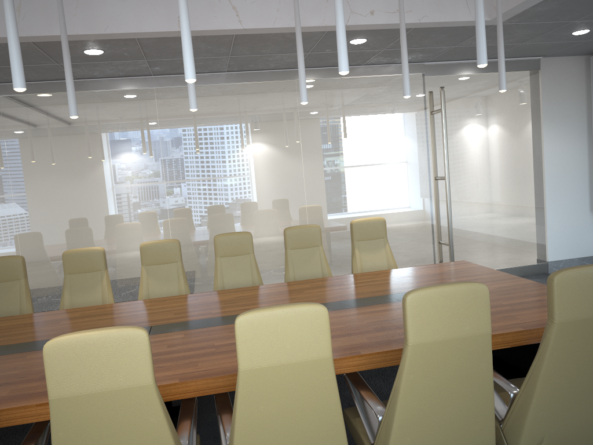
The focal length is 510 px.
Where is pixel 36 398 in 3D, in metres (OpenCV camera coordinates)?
(-1.43, 0.97, 2.82)

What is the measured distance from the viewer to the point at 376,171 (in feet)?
25.6

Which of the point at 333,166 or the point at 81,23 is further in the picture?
the point at 333,166

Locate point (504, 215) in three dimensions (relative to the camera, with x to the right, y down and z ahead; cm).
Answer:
(335, -11, 829)

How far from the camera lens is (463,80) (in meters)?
7.98

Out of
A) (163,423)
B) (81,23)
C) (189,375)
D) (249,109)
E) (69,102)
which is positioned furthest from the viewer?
(249,109)

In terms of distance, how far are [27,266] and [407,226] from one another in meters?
5.51

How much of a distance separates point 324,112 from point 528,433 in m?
5.60

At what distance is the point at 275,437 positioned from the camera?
2.46 meters

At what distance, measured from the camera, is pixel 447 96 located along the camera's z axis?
795 centimetres

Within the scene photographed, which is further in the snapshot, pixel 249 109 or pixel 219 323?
pixel 249 109

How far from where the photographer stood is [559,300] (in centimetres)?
257

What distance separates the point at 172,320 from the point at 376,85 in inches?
199

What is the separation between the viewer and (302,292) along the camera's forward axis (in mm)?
4792

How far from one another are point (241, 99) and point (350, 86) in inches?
64.0

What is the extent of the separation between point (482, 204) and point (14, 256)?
21.6 feet

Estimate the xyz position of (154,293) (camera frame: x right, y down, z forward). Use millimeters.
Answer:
(-1521, 762, 5517)

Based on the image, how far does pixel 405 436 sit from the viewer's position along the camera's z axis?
2.62 metres

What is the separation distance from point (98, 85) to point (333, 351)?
18.0 feet

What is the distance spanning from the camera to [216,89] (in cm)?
728

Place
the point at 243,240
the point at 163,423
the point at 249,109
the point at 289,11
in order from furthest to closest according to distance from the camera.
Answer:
the point at 249,109, the point at 243,240, the point at 289,11, the point at 163,423

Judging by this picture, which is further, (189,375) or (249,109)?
(249,109)

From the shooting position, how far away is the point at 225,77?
23.8 ft
